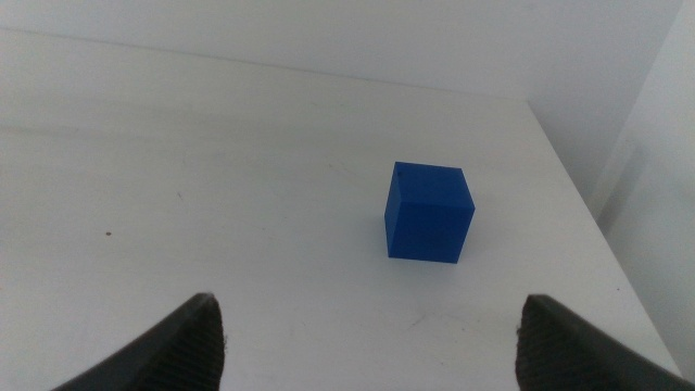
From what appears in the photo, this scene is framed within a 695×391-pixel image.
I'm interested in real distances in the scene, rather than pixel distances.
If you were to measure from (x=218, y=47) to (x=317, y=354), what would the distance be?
0.449 meters

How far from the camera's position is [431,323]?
315 mm

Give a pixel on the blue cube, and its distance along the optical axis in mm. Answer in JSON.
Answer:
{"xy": [429, 211], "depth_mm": 331}

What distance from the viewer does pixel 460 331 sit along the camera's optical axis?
0.312 metres

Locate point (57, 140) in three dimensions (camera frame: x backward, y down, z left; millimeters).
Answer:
(-421, -46, 248)

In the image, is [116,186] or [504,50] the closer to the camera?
[116,186]

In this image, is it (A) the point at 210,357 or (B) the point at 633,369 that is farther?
(A) the point at 210,357

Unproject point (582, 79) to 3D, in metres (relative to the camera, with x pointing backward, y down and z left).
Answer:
(-0.619, -0.144, -0.294)

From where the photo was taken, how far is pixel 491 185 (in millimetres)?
460

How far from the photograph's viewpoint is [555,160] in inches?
20.54

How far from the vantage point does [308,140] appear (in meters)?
0.483

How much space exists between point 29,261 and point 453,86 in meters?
0.497

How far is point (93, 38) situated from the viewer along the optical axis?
0.606 metres

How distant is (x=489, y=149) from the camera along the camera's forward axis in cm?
52.0

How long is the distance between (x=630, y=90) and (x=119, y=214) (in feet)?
1.980

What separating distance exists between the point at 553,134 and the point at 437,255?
39.1cm

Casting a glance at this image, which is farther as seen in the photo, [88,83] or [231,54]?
[231,54]

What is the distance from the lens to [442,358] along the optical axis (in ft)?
0.963
